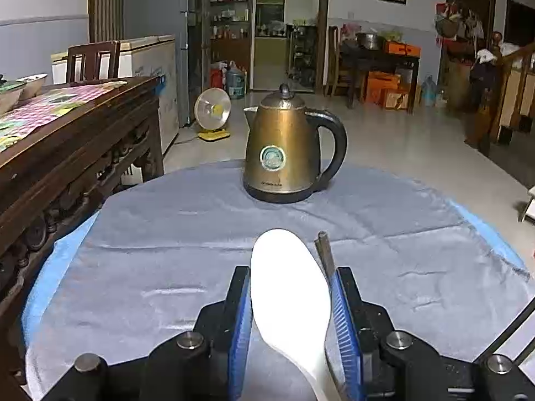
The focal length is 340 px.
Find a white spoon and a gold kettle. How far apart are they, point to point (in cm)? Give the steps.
White spoon: at (287, 283), depth: about 12.3 cm
Gold kettle: at (281, 171), depth: about 68.3 cm
Difference across the image: about 7.4 cm
Depth difference = 68.3 - 12.3 = 56.0 cm
Total distance = sqrt(difference across the image^2 + depth difference^2) = sqrt(7.4^2 + 56.0^2) = 56.5 cm
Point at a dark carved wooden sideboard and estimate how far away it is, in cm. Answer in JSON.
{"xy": [14, 218], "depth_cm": 38.8}
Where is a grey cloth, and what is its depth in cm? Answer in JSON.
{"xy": [165, 245], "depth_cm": 55.7}
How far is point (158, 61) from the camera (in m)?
2.114
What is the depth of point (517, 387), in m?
0.054
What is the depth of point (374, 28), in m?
4.371
